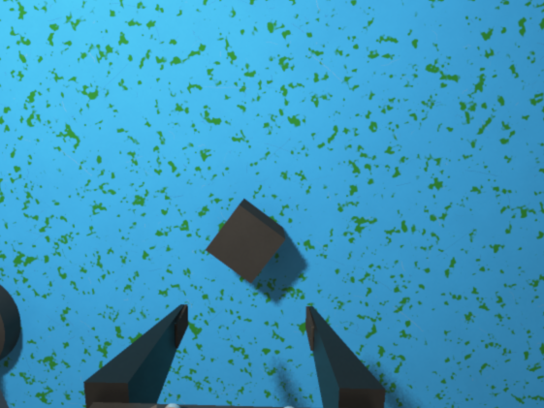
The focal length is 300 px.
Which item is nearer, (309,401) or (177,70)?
(177,70)

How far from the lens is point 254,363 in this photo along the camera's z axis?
0.278 m

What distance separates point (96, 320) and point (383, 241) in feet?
0.875

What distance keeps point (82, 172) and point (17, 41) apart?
0.120m

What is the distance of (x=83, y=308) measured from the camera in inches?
10.64

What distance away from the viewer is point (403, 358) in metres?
0.277

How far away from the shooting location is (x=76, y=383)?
0.280m

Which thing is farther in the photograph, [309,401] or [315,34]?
[309,401]

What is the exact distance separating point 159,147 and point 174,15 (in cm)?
10.7

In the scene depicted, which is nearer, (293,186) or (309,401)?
(293,186)

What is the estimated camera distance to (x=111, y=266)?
0.870 ft

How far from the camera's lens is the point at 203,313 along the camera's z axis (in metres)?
0.271

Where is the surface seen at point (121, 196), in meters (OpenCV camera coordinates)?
(-0.131, -0.007, 0.257)

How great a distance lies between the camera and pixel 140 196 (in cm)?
25.7

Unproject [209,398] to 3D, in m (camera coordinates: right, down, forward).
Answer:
(-0.058, 0.181, 0.282)

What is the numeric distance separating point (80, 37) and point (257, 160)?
0.178 m

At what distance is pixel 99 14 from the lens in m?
0.237

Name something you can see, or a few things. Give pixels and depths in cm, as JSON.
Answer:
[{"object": "cube", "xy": [247, 240], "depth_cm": 21.9}]
